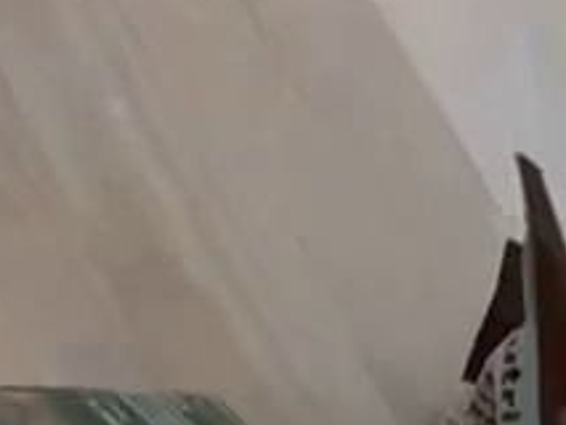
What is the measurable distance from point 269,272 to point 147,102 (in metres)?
0.056

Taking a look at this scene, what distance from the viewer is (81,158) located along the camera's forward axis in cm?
23.8

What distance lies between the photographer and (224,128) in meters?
0.227

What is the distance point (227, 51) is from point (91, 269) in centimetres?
6.5

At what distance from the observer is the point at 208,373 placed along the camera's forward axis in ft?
0.703

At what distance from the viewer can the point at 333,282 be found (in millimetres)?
209

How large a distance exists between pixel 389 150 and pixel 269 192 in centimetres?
3.2

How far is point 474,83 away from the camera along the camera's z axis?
0.209m

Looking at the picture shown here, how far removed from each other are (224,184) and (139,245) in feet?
0.087

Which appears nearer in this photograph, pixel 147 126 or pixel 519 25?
pixel 519 25

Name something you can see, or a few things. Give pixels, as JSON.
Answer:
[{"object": "packet", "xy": [530, 405]}]

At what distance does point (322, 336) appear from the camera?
20.7 cm

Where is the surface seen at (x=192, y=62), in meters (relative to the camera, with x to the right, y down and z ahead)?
(-0.022, -0.038, 0.234)

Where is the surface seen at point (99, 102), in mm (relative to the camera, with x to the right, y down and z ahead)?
(-46, -28, 240)

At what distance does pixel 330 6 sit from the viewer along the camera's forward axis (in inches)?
8.87

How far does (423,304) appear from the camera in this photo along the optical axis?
20.1cm
